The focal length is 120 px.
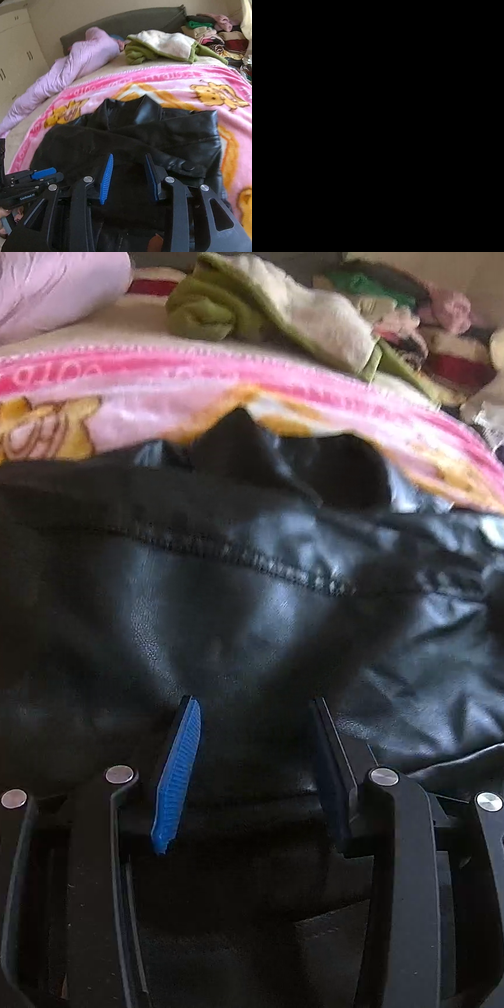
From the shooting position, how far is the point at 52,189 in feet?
0.202

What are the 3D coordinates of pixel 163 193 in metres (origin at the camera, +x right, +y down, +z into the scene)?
(0.025, 0.044, 0.066)

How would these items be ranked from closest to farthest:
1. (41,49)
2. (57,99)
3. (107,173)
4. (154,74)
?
1. (107,173)
2. (154,74)
3. (57,99)
4. (41,49)

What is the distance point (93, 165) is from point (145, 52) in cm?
73.6

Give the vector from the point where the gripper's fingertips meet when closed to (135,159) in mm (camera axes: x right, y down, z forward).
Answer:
(11, 17, 59)

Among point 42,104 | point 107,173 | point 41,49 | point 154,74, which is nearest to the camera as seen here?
point 107,173

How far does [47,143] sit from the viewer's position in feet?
0.856

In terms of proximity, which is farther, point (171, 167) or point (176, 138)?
point (176, 138)

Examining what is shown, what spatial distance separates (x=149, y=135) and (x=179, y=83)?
0.969 ft

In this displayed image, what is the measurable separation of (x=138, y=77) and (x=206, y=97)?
1.013 feet

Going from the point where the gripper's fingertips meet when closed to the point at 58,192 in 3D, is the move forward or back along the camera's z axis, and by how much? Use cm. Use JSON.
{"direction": "back", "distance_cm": 6.8}

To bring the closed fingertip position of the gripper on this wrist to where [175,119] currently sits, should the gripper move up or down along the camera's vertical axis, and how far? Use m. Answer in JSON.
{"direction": "up", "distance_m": 0.050}

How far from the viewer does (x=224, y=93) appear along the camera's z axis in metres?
0.298

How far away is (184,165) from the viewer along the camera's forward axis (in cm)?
15.2

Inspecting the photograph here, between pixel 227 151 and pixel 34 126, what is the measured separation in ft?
2.365

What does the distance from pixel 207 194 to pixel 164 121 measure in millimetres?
171

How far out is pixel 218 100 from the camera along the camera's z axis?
0.276 meters

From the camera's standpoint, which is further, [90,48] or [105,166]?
[90,48]

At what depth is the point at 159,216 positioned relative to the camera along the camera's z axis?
11.7 cm

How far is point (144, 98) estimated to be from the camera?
313 mm

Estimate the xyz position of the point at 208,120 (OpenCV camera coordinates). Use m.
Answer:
(0.155, -0.010, 0.183)

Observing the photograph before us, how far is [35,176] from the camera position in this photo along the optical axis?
0.171m

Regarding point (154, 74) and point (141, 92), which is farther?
point (154, 74)

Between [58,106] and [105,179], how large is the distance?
542 mm

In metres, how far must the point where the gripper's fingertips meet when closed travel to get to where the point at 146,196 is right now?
0.067

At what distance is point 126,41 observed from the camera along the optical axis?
4.512 ft

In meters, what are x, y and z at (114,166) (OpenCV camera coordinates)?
(-0.020, 0.069, 0.196)
